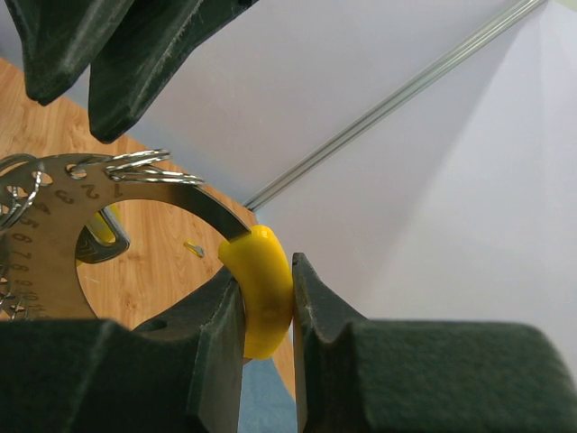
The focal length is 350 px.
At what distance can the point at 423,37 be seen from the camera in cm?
86.5

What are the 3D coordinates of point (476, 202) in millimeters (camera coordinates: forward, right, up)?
(750, 411, 26)

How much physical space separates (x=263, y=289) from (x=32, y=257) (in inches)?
2.68

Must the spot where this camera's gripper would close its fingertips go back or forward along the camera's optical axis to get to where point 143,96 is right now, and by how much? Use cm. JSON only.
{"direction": "back", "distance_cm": 4.9}

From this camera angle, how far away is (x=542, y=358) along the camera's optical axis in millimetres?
31

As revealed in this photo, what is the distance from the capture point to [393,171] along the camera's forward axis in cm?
89.7

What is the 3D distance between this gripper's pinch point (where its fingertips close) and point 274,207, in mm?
943

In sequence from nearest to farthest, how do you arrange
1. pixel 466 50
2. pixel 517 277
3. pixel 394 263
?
1. pixel 517 277
2. pixel 394 263
3. pixel 466 50

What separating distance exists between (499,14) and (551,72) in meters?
0.223

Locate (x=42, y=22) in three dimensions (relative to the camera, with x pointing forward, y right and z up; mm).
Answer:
(97, -68, 54)

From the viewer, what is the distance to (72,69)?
85mm

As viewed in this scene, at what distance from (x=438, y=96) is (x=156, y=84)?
3.132 ft

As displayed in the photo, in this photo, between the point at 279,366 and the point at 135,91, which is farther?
the point at 279,366

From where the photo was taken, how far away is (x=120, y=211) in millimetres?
621

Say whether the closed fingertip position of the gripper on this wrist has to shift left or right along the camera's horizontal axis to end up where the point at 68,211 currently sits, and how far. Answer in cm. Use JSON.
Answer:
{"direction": "left", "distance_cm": 5.4}

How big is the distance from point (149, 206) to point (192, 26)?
0.632m

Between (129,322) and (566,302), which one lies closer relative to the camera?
(129,322)

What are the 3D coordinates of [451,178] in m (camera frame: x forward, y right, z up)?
(0.803, 0.381, 0.083)

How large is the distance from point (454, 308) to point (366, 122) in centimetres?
54.9

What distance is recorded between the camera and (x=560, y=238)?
25.15 inches

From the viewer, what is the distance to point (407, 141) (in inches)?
35.79

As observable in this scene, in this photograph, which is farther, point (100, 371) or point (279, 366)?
point (279, 366)

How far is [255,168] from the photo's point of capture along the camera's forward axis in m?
1.034

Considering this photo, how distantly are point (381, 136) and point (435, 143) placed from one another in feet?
0.492

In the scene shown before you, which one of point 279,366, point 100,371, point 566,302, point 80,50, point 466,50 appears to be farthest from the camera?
point 466,50

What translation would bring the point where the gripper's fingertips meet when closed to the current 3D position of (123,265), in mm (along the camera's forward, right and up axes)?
(410, -253, -62)

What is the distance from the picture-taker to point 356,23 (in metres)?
0.795
